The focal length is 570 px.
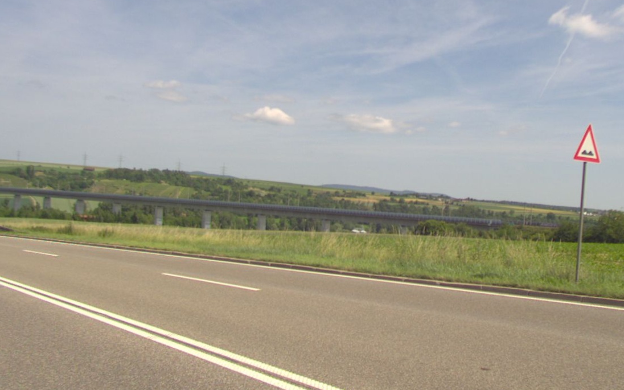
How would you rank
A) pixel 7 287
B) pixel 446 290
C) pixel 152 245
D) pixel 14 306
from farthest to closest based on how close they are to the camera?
pixel 152 245, pixel 7 287, pixel 446 290, pixel 14 306

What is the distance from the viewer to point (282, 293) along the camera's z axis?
10725 mm

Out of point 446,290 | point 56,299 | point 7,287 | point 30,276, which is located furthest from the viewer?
point 30,276

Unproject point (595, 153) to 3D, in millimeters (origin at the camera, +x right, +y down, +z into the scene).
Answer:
(5658, -810, 10936)

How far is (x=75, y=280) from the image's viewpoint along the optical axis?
1327 centimetres

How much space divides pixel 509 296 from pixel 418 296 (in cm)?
168

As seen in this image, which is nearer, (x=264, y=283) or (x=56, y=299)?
(x=56, y=299)

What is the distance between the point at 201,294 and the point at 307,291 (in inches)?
78.5

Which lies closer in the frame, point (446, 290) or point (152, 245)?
point (446, 290)

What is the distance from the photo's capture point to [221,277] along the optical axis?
13.9 m

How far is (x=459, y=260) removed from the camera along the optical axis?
14360mm

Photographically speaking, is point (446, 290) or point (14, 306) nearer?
point (14, 306)

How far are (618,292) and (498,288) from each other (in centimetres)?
213

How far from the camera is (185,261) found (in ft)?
62.5

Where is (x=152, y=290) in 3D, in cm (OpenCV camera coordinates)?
(-313, 183, 1151)

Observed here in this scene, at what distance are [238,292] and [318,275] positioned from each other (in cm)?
364

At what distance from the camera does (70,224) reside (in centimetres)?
3648

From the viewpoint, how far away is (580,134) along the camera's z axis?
10410 mm

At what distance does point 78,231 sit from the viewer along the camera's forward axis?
118 ft

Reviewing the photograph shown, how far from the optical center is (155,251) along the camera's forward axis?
22.4 m

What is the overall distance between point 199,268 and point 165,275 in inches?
81.9

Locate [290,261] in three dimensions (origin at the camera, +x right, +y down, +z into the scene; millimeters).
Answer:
(-586, 1854, 16389)

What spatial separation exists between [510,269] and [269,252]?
8.10m
